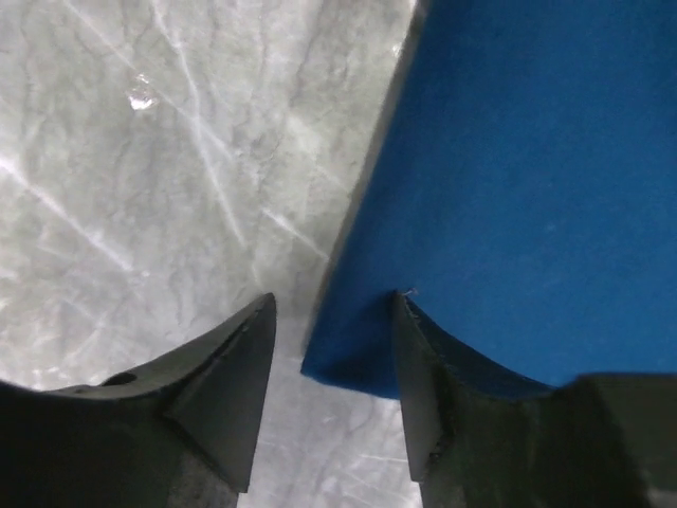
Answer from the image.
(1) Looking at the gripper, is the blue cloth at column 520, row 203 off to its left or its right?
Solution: right
